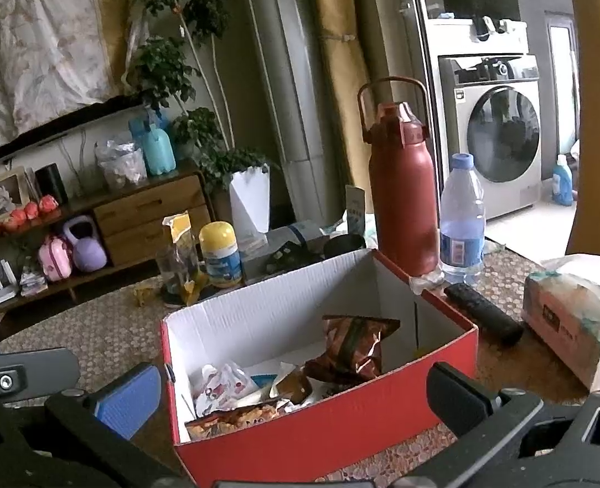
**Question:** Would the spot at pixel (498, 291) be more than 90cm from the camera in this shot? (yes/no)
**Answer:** No

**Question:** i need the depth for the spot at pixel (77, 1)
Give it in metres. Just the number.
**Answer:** 1.477

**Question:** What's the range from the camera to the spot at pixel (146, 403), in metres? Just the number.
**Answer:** 0.109

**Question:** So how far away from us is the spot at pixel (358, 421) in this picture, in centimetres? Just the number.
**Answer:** 31.8

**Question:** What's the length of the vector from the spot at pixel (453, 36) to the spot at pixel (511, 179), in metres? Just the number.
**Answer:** 0.779

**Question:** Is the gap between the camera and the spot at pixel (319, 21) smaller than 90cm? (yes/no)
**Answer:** No

